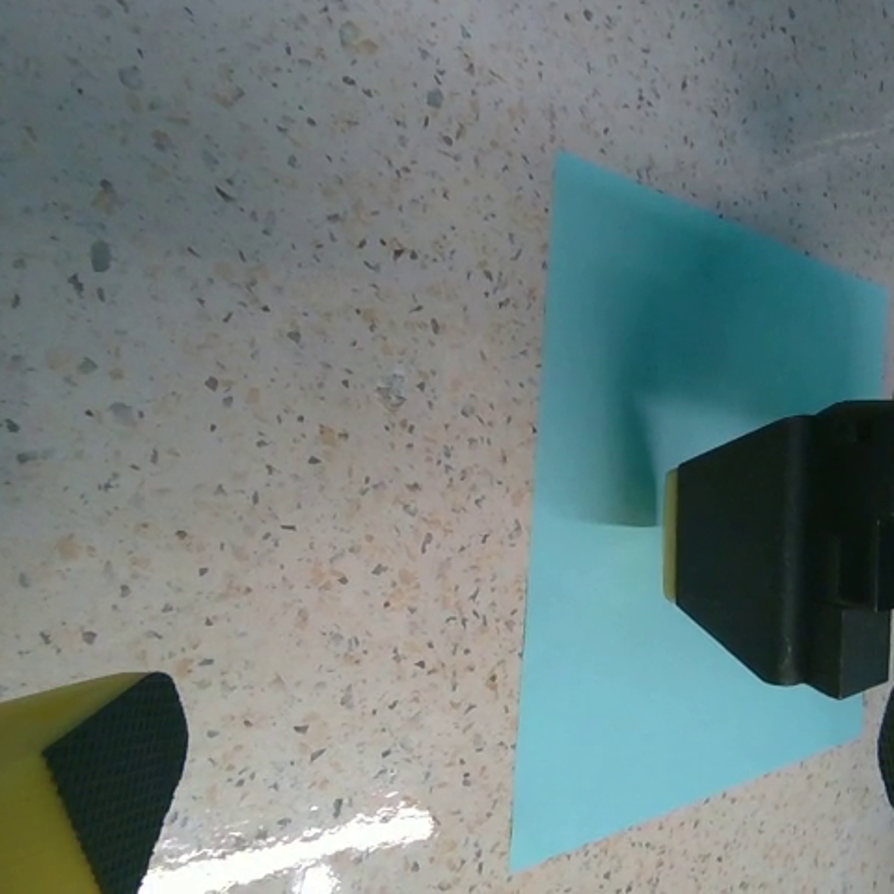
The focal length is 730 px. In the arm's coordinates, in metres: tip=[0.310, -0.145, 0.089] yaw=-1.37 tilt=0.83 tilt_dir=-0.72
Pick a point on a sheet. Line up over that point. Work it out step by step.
Sheet: pixel (669, 744)
Where the gripper would land: (287, 604)
Gap right in the picture ≈ 0.127 m
Gap up in the picture ≈ -0.065 m
Picture right, in the arm's axes = (cos(yaw), sin(yaw)) = (cos(-1.37), sin(-1.37)) = (0.199, -0.980)
Picture up, in the arm's axes = (-sin(yaw), cos(yaw)) = (0.980, 0.199)
Move = gap right * picture right + gap up * picture up = 0.127 * (0.199, -0.980) + (-0.065) * (0.980, 0.199) = (-0.038, -0.137) m
New position = tip + move = (0.310, -0.145) + (-0.038, -0.137) = (0.272, -0.282) m
Distance to move = sqrt((-0.038)^2 + (-0.137)^2) = 0.142 m
Lined up to begin with (within 0.02 m)? 0.142 >= 0.02, so no
